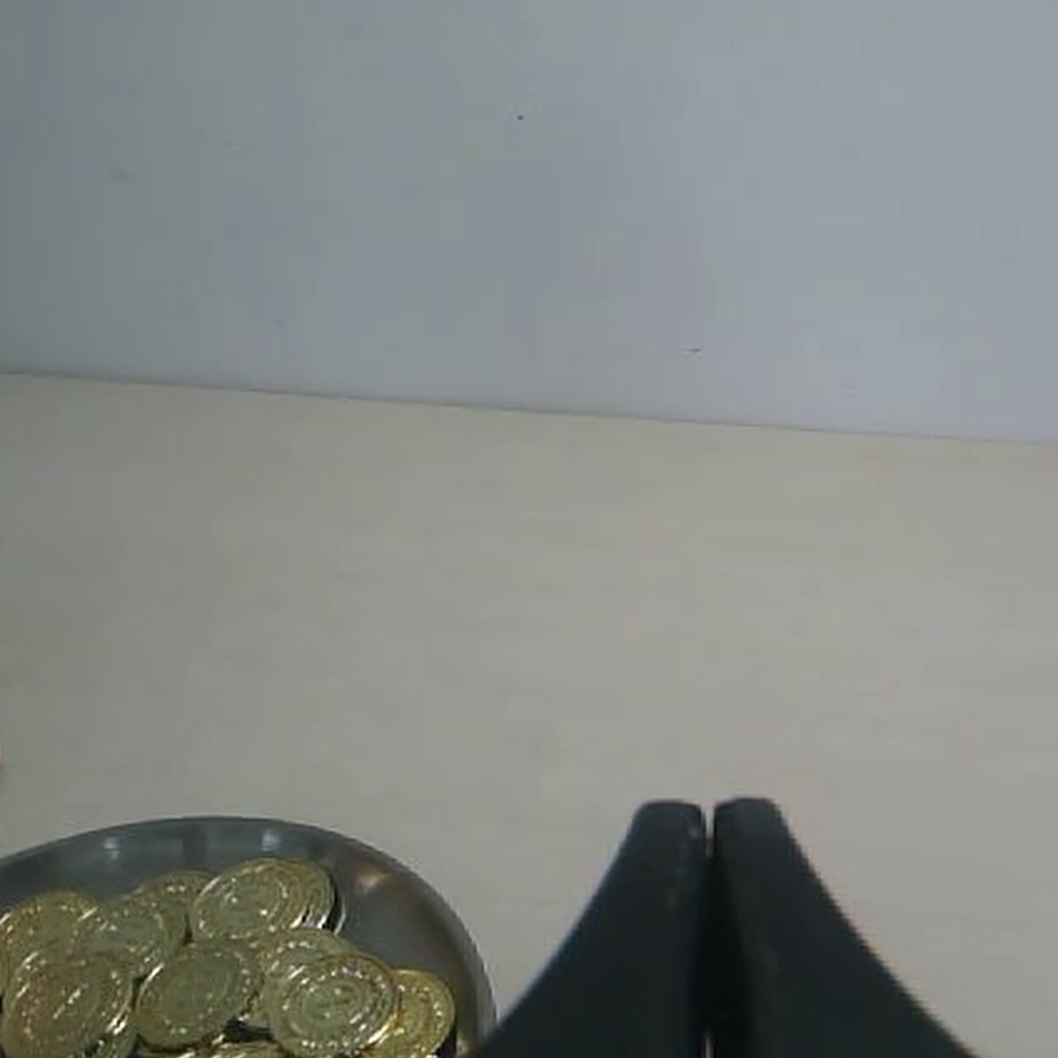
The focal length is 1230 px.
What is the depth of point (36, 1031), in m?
0.327
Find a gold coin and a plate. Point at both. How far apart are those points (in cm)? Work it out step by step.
Gold coin: pixel (333, 1009), depth ~ 32.8 cm
Plate: pixel (88, 862), depth ~ 37.8 cm
Offset across the image ~ 9.3 cm
Depth offset = 37.8 - 32.8 = 5.0 cm
Straight-line distance = sqrt(offset across the image**2 + depth offset**2) = sqrt(9.3**2 + 5.0**2) = 10.6 cm
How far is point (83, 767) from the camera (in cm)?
43.2
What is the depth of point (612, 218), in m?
0.649
